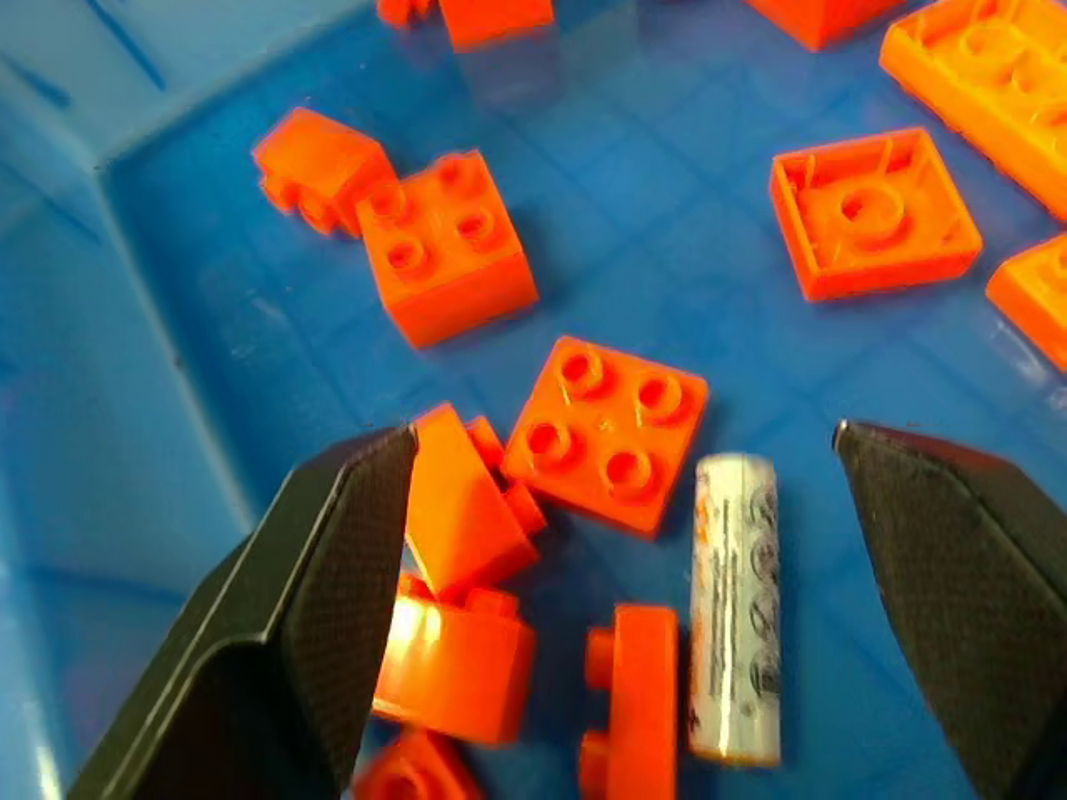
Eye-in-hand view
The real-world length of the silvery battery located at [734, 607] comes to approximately 4.8 cm.
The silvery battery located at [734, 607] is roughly 1.4 cm across.
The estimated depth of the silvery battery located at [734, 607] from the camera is 10.5 cm.
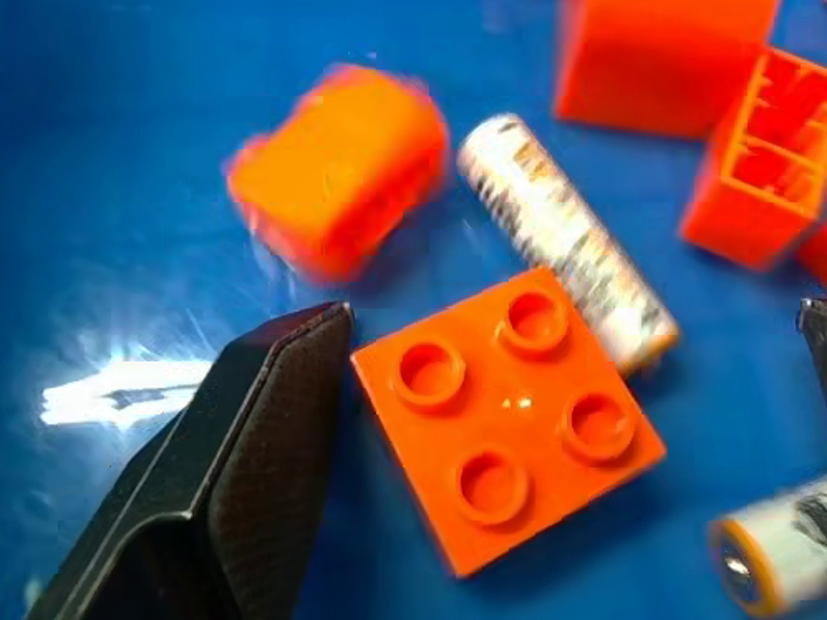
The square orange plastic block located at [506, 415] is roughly 3.2 cm across.
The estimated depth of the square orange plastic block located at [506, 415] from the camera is 8.7 cm.
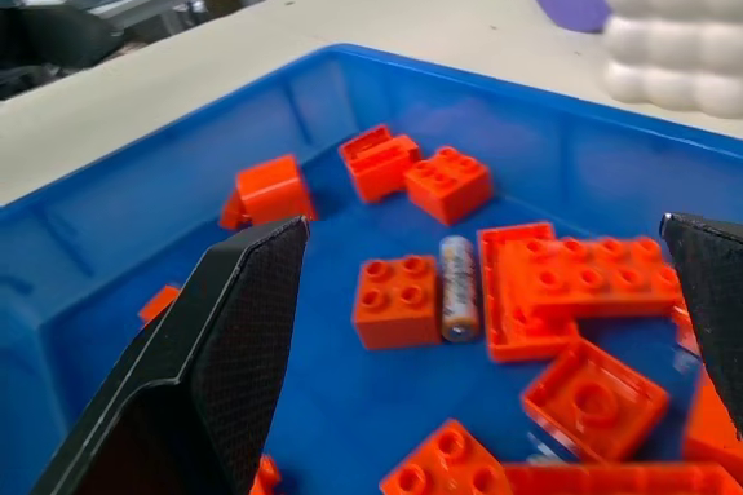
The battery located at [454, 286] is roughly 1.3 cm across.
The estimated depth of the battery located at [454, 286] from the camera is 20.2 cm.
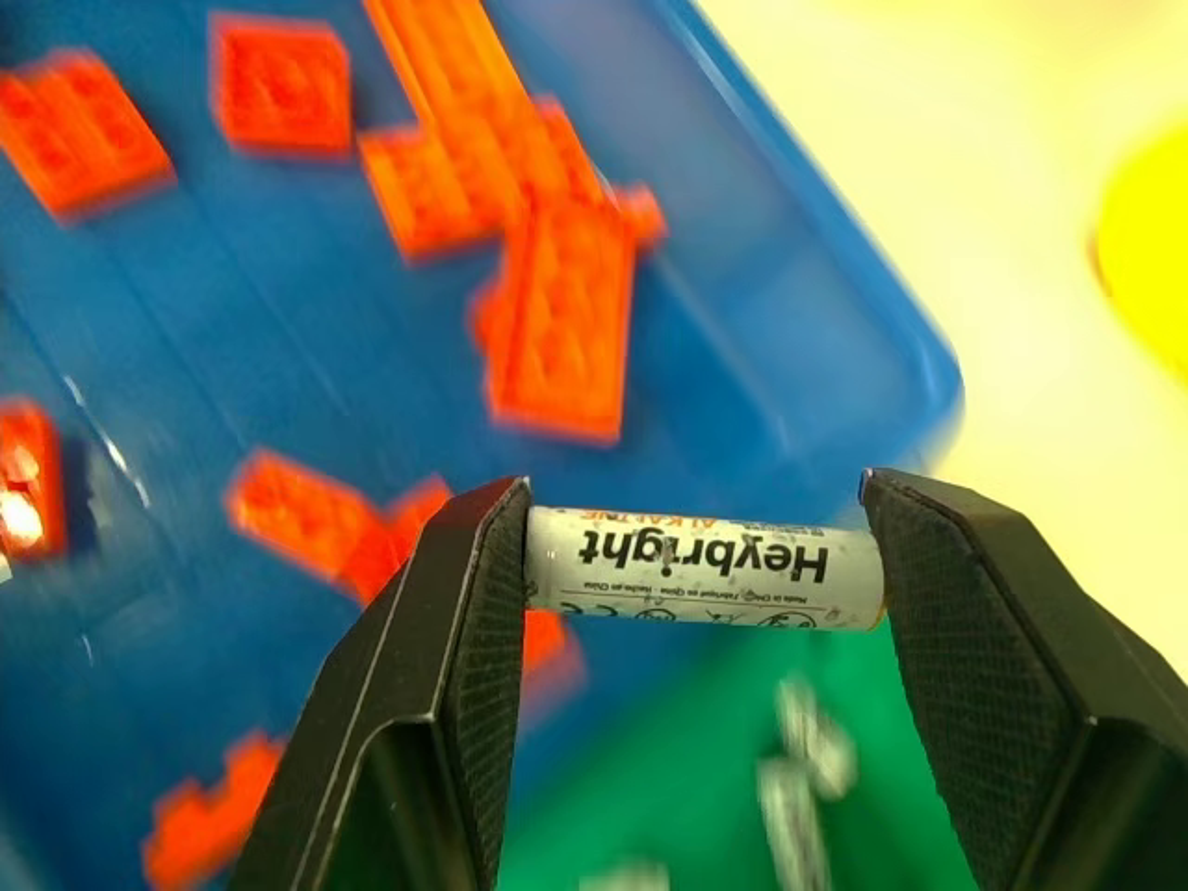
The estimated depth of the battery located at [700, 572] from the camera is 9.4 cm.
